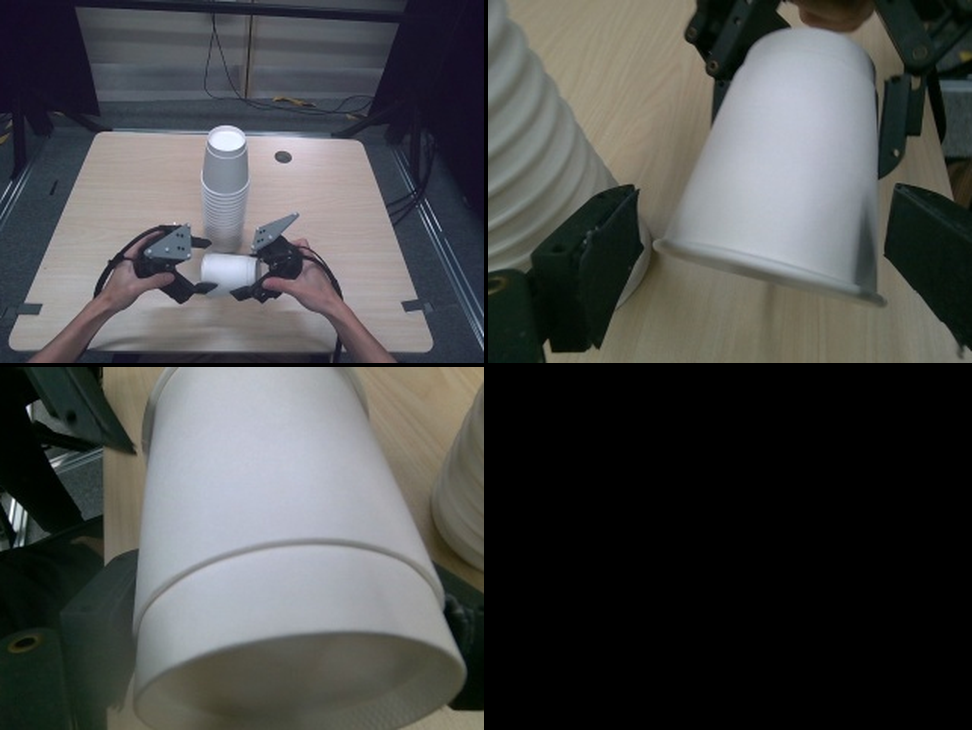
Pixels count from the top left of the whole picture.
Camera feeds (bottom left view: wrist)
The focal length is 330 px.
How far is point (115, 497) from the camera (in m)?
0.244
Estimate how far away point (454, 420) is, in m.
0.207
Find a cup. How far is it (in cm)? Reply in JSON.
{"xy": [280, 518], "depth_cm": 5.8}
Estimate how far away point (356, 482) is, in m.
0.066
